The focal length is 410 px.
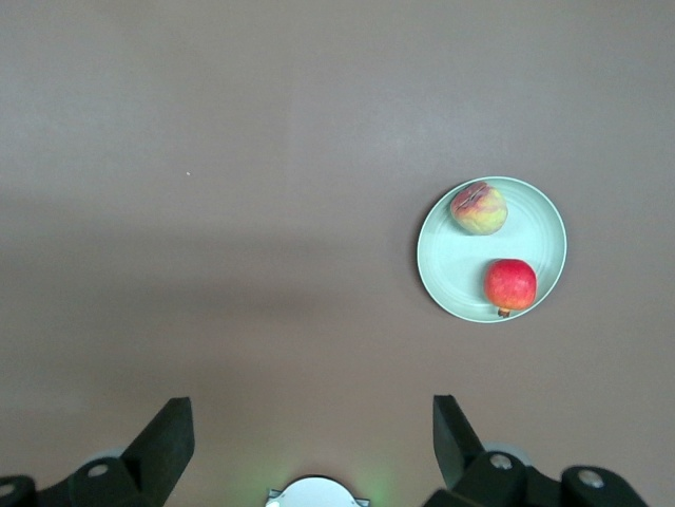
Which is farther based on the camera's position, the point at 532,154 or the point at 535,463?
the point at 535,463

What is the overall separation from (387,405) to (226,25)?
651mm

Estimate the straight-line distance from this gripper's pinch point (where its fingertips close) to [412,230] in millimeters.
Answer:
501

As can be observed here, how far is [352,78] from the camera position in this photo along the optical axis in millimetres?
602

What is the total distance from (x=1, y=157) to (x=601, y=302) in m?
0.987

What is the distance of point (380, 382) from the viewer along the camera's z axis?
688 mm

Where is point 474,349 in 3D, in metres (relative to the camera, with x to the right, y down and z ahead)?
(0.220, 0.154, 0.669)

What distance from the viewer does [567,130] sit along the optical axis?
23.62 inches

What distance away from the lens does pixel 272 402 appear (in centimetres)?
70.4

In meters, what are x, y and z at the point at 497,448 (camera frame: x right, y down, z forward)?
(0.271, 0.333, 0.698)

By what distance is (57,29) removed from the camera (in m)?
0.611

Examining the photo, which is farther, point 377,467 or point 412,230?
point 377,467

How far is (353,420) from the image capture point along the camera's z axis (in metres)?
0.703

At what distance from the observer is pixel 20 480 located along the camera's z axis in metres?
0.099

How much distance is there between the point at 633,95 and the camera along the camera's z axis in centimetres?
58.6

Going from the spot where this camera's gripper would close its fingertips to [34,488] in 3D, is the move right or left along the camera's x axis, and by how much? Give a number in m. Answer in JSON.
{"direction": "left", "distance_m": 0.067}

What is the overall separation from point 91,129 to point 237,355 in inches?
16.95

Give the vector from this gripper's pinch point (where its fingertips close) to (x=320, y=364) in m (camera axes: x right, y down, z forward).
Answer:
(-0.023, 0.125, 0.523)

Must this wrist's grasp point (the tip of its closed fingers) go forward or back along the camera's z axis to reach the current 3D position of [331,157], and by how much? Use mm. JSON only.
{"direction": "forward", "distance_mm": 461}

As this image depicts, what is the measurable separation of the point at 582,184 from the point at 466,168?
17.7 centimetres

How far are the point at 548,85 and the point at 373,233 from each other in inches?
13.18

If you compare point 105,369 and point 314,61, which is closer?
point 314,61

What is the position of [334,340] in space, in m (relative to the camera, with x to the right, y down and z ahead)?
(-0.009, 0.142, 0.678)

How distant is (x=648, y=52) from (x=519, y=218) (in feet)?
0.940

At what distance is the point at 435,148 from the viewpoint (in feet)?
2.017
